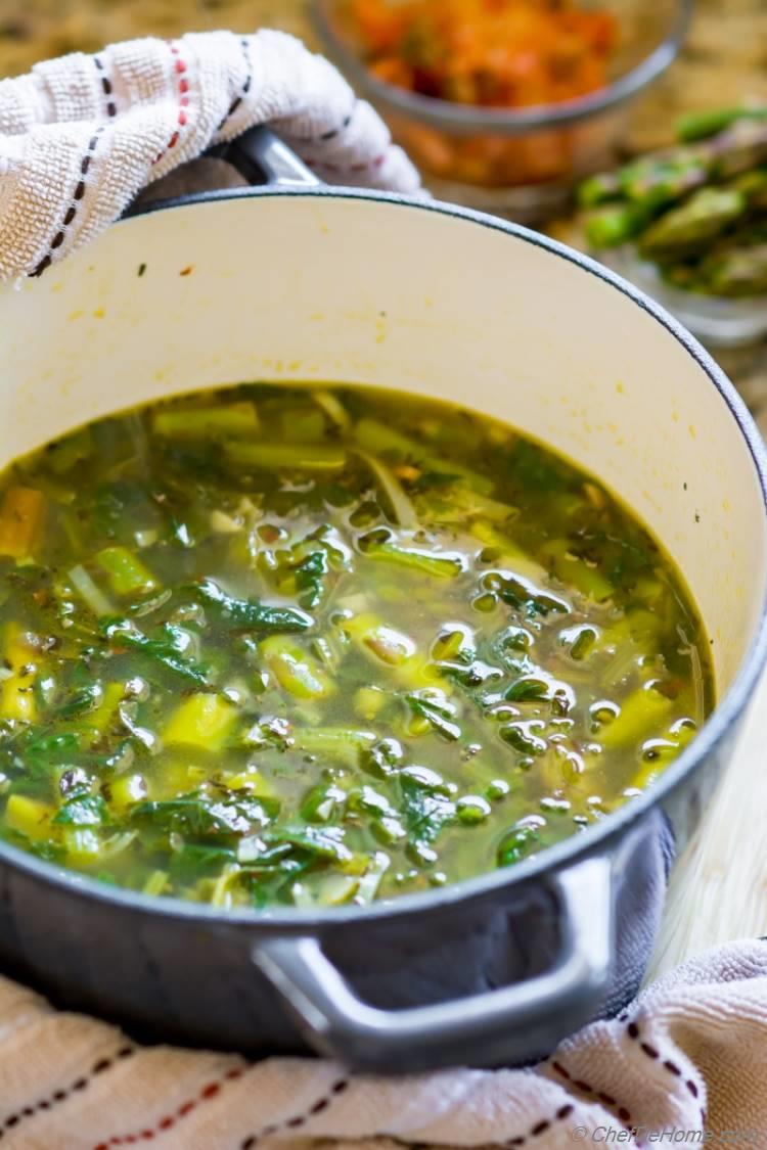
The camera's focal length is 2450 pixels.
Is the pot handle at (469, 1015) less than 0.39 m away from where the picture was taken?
no
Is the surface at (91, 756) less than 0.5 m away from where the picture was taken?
no
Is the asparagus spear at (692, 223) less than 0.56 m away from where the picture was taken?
no
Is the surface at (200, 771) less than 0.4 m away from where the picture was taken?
no
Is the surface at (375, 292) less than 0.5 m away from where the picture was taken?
no
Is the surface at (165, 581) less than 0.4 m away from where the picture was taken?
no
